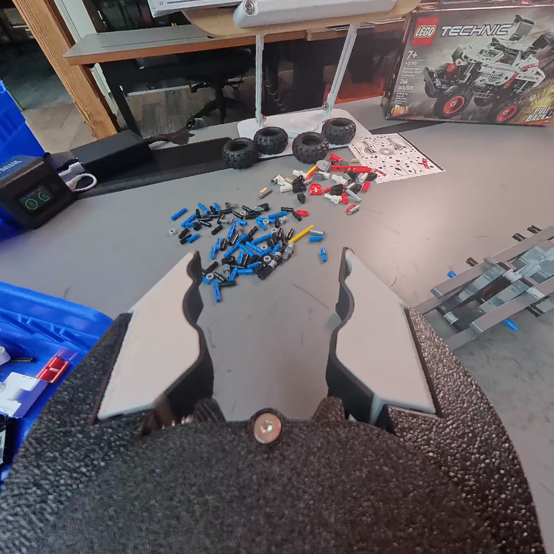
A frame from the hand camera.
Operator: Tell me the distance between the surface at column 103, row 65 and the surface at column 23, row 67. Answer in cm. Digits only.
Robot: 433.5
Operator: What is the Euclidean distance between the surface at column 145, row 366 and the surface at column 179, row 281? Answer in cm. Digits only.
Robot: 4.3
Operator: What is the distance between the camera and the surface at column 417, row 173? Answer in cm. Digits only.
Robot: 34.1
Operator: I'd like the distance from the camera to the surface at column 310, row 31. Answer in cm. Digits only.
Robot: 131.9
